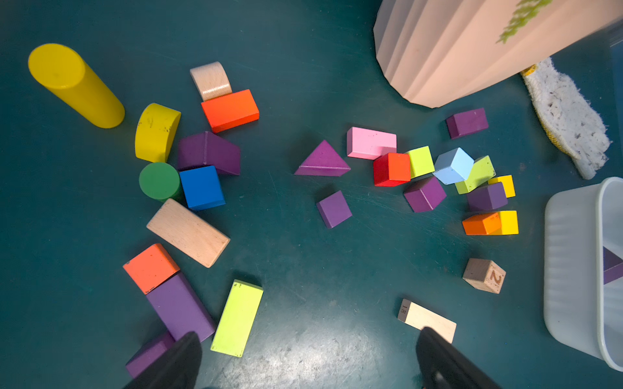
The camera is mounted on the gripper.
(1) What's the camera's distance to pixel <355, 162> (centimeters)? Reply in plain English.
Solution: I'd say 26.4 cm.
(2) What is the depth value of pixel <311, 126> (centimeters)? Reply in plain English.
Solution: Maybe 25.2 cm.
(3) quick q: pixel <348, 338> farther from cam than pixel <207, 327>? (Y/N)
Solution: Y
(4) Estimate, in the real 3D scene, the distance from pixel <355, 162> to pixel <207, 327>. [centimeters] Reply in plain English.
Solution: Straight line: 22.3 cm.
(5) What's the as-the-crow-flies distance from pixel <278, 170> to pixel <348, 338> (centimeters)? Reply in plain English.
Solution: Roughly 19.3 cm in a straight line.
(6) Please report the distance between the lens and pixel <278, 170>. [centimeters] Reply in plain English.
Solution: Somewhere near 23.8 cm.
